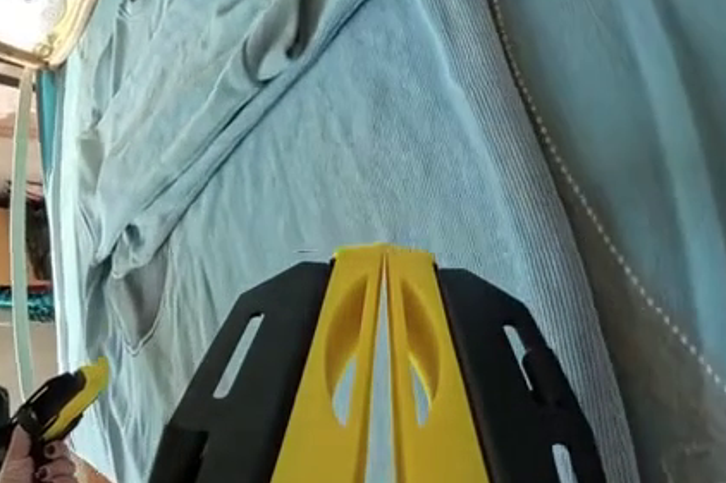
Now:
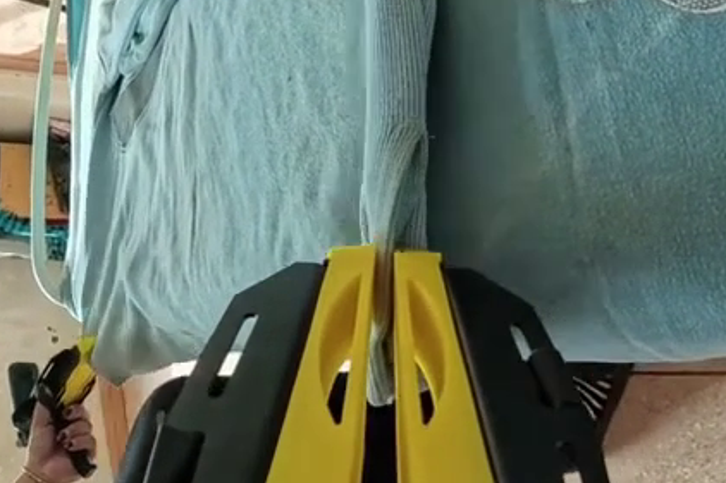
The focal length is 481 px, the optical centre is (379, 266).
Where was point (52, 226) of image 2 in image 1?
[34, 293]
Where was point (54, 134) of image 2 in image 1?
[30, 202]
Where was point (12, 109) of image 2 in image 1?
out of view
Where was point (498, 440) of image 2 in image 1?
on the gripper
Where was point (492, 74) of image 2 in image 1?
out of view
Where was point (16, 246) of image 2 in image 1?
out of view
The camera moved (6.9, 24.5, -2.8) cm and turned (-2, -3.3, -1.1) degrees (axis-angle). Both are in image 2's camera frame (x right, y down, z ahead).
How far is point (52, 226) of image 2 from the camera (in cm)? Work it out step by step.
Same point in image 1: (34, 293)
Lens distortion: too large to triangulate
Estimated depth ~ 218.3 cm
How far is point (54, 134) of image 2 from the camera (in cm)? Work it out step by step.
Same point in image 1: (30, 202)
Lens distortion: too large to triangulate
Estimated depth ~ 214.0 cm
